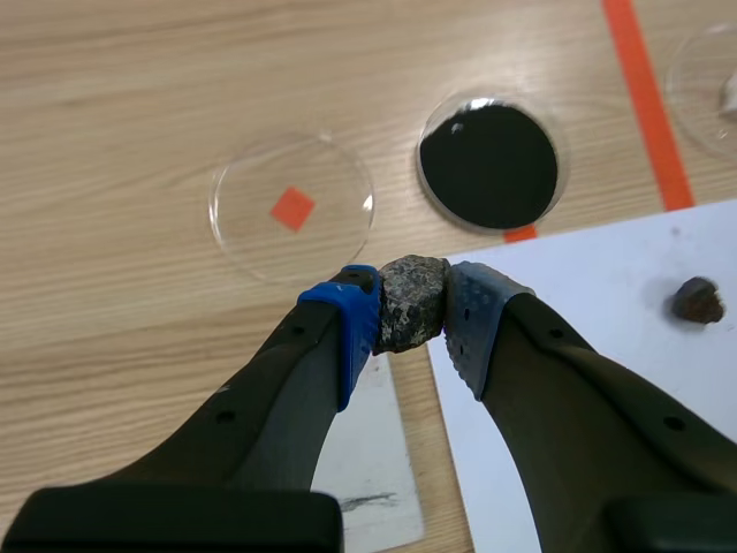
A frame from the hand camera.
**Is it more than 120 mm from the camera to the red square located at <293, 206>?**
yes

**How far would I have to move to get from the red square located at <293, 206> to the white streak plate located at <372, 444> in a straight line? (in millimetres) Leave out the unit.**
133

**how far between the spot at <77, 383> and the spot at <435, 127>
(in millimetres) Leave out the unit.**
239

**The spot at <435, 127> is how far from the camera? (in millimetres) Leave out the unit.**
262

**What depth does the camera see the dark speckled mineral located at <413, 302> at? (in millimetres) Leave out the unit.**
136

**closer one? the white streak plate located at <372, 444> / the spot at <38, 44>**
white streak plate located at <372, 444>

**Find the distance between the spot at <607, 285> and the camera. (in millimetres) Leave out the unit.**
255

